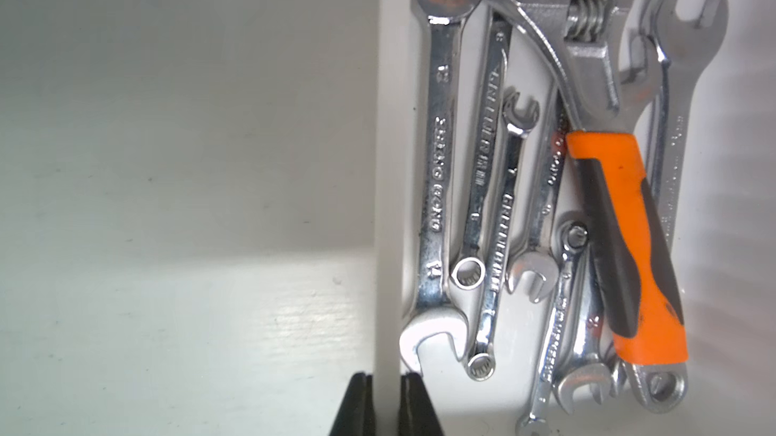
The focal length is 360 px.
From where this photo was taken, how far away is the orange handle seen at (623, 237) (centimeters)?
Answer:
13.8cm
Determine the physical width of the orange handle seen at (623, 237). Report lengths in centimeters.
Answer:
2.7cm
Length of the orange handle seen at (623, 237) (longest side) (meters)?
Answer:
0.092m
